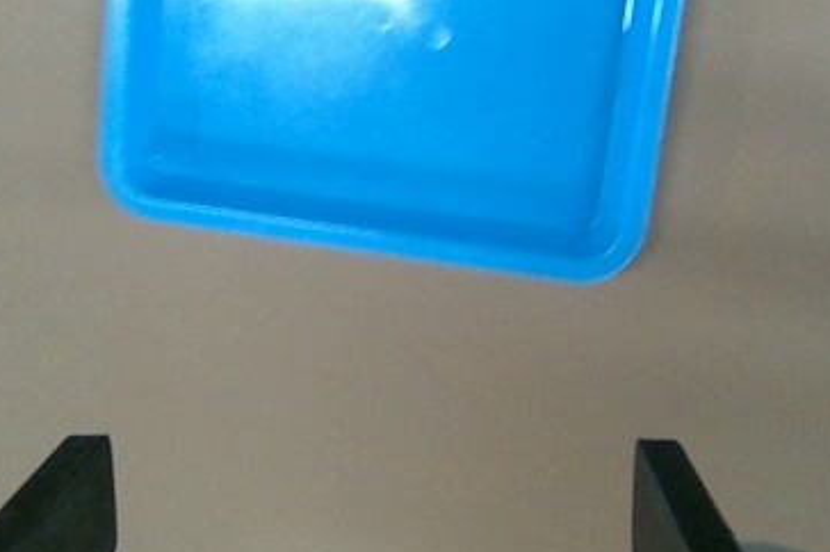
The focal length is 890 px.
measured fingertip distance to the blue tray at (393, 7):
40.1 centimetres
